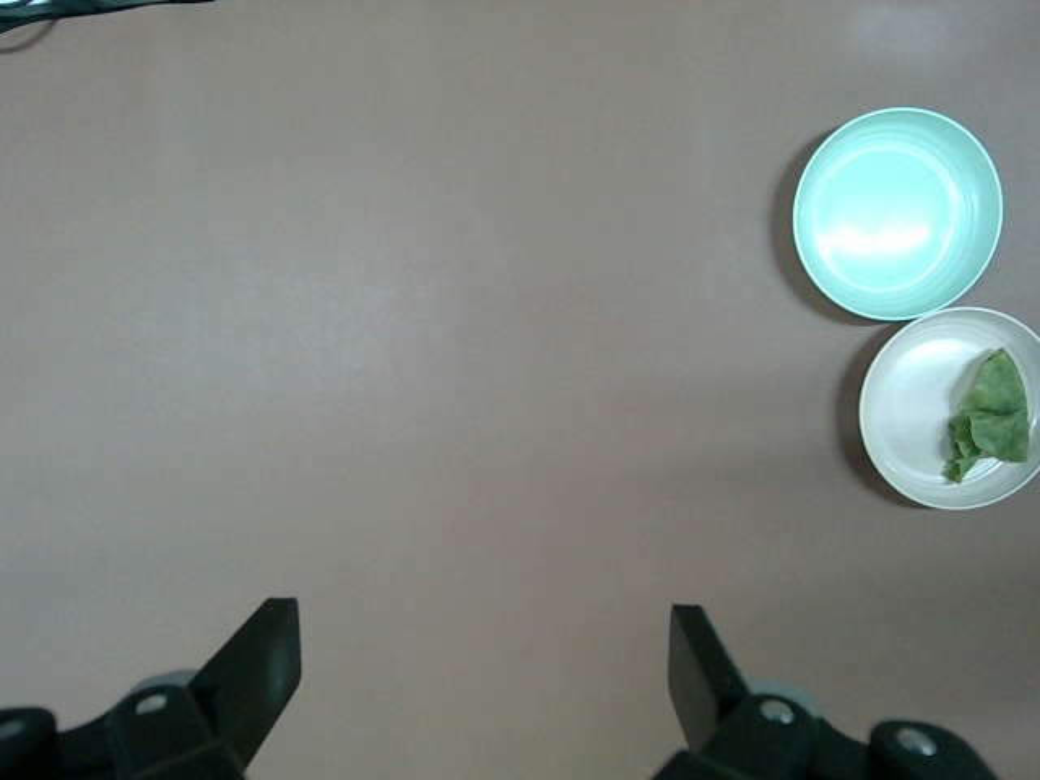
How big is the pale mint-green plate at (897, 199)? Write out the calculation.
True size ~ 19.8 cm
Edge pixels: (897, 108), (897, 319)
Size in the image = 319 - 108 = 211 px
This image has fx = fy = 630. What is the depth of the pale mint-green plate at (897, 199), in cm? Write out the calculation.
Depth = focal length * true size / size in the image = 630 * 19.8 / 211 = 59.1 cm
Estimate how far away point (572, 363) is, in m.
0.630
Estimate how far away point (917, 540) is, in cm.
64.1
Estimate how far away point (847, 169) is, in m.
0.606
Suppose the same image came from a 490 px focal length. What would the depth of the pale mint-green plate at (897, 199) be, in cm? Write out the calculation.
Depth = focal length * true size / size in the image = 490 * 19.8 / 211 = 46.0 cm
